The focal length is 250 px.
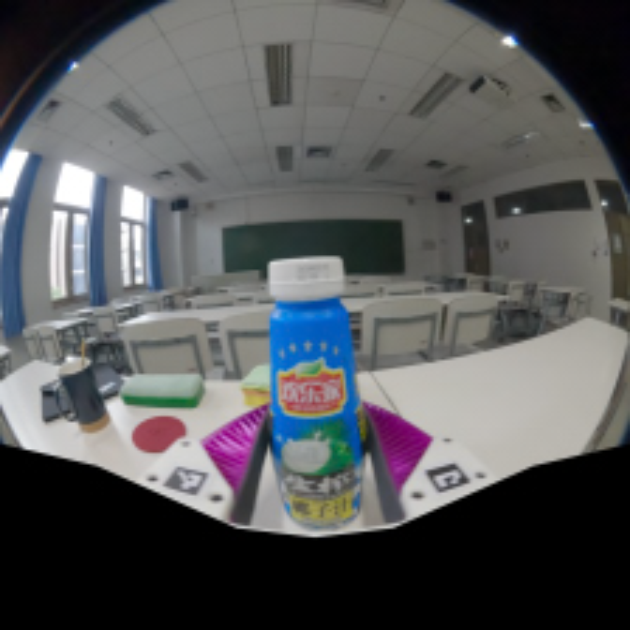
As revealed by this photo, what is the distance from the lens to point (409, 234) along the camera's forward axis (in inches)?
250.50

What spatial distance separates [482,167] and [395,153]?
2037 mm

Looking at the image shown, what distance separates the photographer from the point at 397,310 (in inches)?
45.17

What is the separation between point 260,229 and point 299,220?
3.407 feet

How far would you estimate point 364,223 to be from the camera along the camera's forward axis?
243.01 inches

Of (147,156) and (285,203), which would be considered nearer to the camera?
(147,156)

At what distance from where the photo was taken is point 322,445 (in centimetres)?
11.5

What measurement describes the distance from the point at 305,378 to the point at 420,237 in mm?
7331

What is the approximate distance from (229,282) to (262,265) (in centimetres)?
192.3

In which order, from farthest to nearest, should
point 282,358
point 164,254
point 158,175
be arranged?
point 164,254
point 158,175
point 282,358

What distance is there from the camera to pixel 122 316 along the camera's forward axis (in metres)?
2.132

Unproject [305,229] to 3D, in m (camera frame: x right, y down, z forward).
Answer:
(-0.255, -2.179, 6.078)

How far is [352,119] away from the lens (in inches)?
100.39

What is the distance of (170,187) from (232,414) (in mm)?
5685

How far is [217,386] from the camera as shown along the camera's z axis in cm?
42.0

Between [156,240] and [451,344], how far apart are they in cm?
649.1

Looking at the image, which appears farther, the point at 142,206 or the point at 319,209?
the point at 319,209

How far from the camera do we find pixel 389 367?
1307 millimetres

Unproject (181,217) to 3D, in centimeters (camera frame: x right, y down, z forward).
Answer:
(-351.4, -252.6, 542.7)

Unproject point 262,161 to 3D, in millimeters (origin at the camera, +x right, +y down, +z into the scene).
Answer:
(-973, -2844, 3891)

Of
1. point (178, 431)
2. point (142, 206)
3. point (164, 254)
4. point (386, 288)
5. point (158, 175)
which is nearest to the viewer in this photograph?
point (178, 431)

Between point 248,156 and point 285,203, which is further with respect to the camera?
point 285,203

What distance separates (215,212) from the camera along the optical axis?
580.0cm
